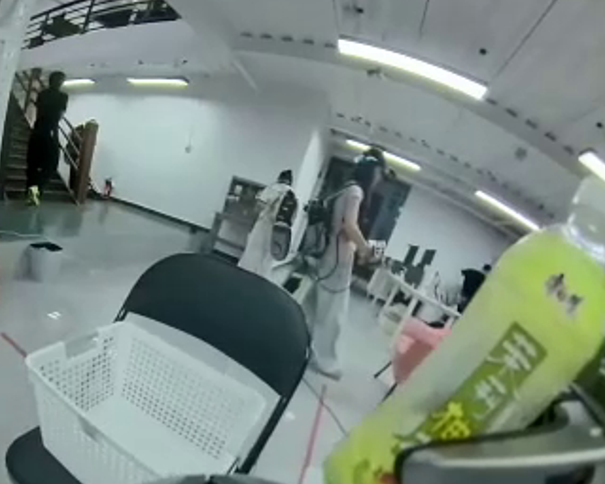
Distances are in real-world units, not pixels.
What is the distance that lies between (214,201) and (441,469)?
478.4 centimetres

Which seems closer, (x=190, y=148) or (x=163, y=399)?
(x=163, y=399)

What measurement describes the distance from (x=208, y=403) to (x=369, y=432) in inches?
16.97

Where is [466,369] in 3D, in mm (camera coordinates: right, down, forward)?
(85, 56, 132)

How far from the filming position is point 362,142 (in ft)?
16.591

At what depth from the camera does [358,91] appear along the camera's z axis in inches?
159.64

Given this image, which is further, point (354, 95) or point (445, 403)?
point (354, 95)

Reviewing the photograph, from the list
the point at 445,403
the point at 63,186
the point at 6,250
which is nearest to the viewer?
the point at 445,403

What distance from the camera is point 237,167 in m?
4.573

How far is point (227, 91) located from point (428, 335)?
4.519m

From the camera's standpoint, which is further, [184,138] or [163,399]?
[184,138]

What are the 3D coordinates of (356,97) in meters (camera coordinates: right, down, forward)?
(0.822, -2.046, 4.244)

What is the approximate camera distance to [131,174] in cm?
480.1

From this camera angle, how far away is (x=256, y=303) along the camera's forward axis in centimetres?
58.3

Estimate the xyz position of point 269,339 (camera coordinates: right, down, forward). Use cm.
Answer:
(-6.0, 19.2, 54.9)

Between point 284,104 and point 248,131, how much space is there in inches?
26.48

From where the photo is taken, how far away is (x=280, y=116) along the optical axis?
14.818 feet

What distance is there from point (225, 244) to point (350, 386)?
3.080m

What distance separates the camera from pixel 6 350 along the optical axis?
783 mm

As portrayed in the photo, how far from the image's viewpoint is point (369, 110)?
4.528 meters

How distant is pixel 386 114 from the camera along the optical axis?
14.582 ft

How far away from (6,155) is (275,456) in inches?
169.83

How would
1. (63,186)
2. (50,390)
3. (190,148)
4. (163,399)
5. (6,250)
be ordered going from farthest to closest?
(190,148)
(63,186)
(6,250)
(163,399)
(50,390)
